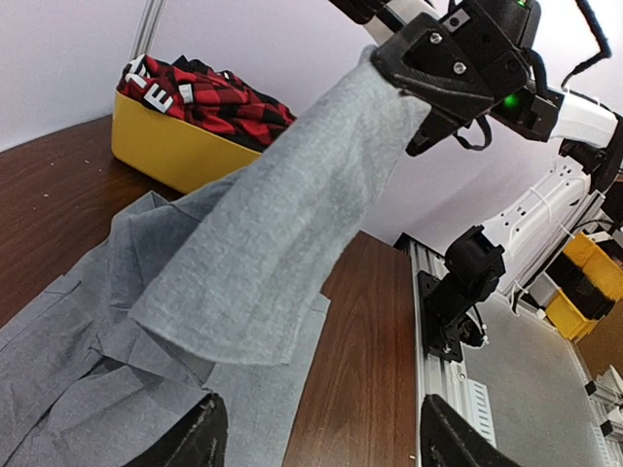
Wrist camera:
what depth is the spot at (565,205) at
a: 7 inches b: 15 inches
b
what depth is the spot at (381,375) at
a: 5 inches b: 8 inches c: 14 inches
c
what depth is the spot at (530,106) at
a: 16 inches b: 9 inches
b
